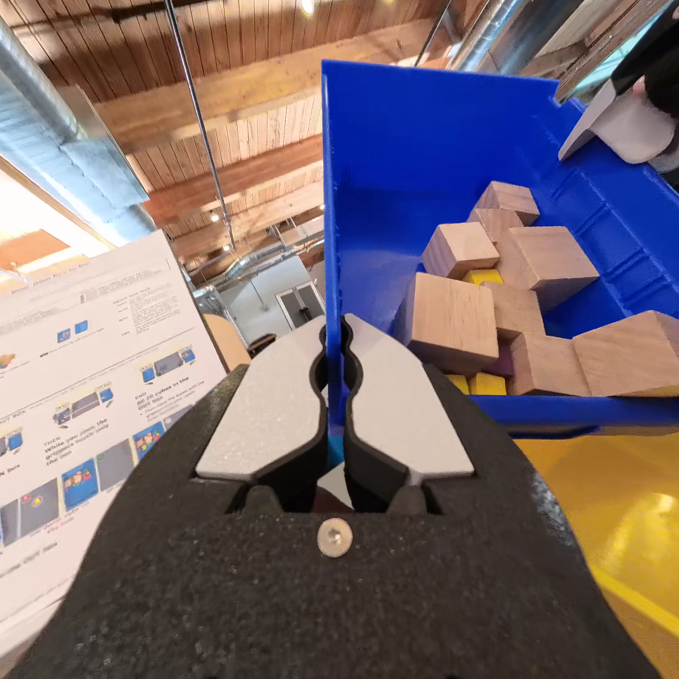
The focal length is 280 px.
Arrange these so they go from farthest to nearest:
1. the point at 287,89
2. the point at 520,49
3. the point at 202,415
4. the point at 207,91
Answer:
the point at 520,49, the point at 287,89, the point at 207,91, the point at 202,415

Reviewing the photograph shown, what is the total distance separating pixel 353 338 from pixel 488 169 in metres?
0.316

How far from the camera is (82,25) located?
1.904 m

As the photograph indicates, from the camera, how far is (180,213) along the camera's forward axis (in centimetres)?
363.5

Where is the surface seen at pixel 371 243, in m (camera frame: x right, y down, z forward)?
(0.030, -0.091, 0.271)

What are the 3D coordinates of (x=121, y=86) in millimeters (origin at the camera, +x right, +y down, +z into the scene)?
(-1799, -2090, 2350)

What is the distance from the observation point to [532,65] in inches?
194.13

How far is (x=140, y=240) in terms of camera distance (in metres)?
0.465

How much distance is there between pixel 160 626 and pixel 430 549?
41 millimetres

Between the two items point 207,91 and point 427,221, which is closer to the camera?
point 427,221

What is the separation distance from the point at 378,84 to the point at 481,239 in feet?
0.553

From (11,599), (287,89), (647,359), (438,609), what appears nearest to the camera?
(438,609)

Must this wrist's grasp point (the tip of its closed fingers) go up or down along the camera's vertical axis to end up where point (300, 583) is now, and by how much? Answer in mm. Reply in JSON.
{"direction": "down", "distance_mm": 47}

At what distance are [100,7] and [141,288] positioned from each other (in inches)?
113.30

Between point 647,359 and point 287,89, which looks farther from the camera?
point 287,89

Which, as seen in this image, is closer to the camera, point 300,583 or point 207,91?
point 300,583

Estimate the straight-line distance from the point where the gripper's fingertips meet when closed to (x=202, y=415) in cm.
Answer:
8.1

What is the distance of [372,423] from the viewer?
74 mm

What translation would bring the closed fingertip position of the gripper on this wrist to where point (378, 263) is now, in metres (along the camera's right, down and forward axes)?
(0.037, -0.059, 0.113)

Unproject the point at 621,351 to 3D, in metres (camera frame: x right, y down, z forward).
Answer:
(0.154, 0.006, 0.156)

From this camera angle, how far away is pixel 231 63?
103.94 inches

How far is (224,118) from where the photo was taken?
268.9cm

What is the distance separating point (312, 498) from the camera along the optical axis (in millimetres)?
297

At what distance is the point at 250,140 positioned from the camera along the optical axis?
3.637m

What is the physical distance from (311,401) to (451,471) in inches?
1.54

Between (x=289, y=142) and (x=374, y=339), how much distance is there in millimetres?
4892

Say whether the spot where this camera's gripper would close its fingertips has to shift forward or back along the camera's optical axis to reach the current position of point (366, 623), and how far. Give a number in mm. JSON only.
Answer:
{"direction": "back", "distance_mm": 103}
